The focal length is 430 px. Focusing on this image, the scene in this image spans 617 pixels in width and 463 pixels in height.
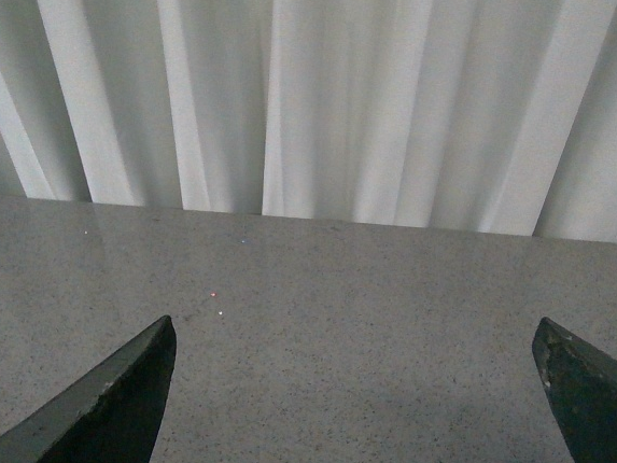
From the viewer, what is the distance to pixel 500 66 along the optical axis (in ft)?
1.837

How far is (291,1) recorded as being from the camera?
1.694 ft

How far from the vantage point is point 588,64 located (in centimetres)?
52.3

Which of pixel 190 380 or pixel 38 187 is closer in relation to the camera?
pixel 190 380

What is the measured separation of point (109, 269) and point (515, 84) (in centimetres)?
59.4

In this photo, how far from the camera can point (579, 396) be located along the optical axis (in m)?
0.083

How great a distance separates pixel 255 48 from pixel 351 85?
14.1 centimetres

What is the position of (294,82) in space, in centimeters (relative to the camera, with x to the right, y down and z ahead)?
(-1.9, -19.9, 57.8)

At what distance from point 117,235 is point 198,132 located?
8.02 inches

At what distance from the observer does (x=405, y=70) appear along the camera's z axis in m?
0.554

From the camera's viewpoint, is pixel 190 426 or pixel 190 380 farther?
pixel 190 380

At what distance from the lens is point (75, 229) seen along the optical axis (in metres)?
0.671

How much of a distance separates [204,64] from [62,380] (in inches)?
16.31

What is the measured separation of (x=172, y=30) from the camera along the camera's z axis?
1.781 ft

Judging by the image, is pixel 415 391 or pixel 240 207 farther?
pixel 240 207

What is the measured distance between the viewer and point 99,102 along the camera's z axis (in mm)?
618

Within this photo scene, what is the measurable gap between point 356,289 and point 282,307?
10.0 cm

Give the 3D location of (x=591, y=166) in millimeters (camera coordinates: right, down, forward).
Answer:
(402, -92, 604)

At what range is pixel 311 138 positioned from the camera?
24.67 inches

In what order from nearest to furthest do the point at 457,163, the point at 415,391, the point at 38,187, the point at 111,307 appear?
1. the point at 415,391
2. the point at 111,307
3. the point at 457,163
4. the point at 38,187

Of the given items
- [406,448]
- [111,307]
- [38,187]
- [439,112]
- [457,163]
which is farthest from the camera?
[38,187]

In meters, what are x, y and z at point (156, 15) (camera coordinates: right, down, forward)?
(-0.198, -0.282, 0.565)

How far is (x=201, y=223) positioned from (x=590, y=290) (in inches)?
22.31
